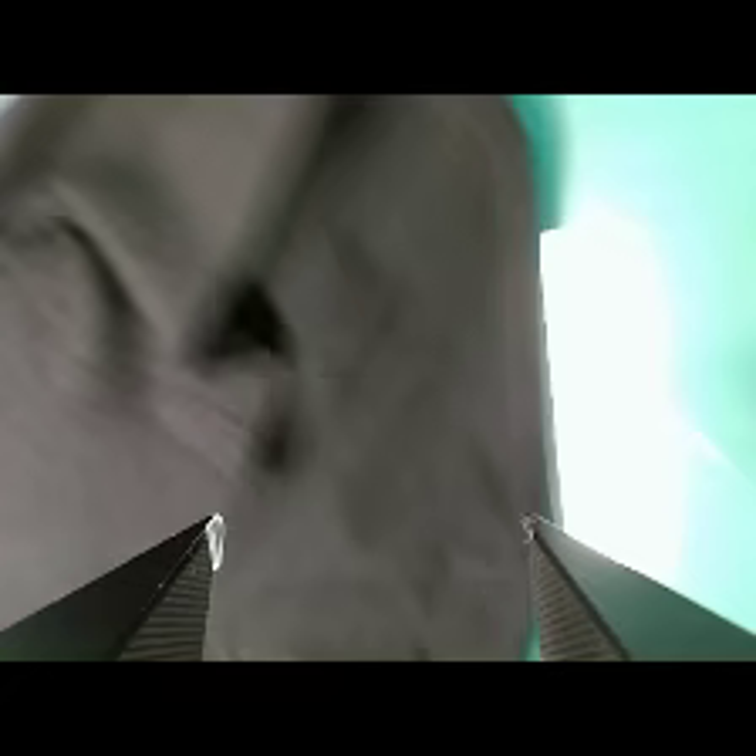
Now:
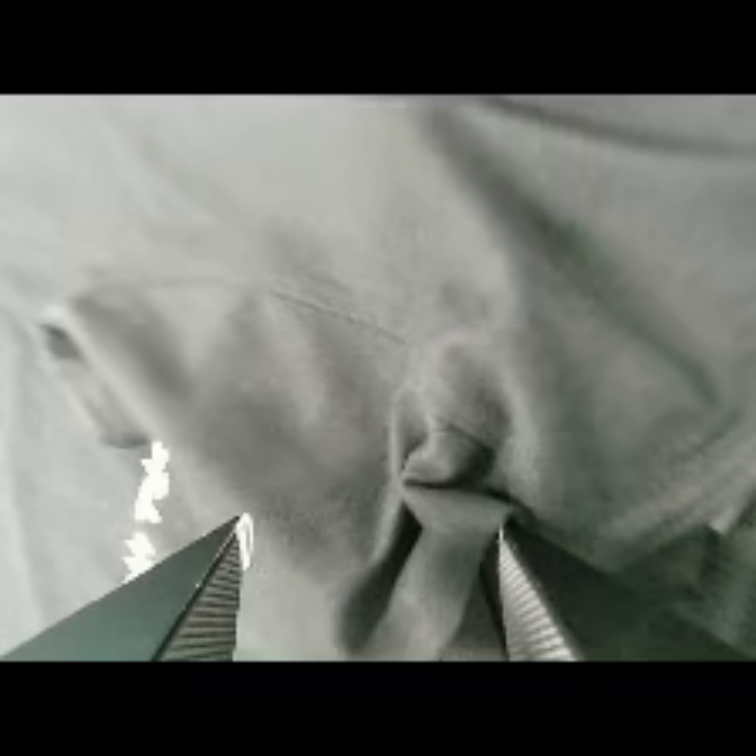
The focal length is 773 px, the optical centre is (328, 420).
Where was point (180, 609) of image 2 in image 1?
on the gripper
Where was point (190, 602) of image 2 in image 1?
on the gripper
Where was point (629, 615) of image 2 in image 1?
on the gripper
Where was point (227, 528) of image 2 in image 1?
on the gripper
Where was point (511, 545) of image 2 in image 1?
on the gripper
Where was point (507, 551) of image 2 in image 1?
on the gripper
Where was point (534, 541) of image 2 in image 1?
on the gripper
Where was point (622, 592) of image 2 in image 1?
on the gripper
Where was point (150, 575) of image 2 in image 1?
on the gripper
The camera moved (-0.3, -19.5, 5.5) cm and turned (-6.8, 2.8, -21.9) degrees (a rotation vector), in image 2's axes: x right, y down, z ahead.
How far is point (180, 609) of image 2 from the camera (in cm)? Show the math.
In image 1: it moves with the camera, so can't triangulate
Depth by eye ≈ 12.3 cm
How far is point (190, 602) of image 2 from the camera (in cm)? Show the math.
In image 1: it moves with the camera, so can't triangulate
Depth by eye ≈ 12.7 cm
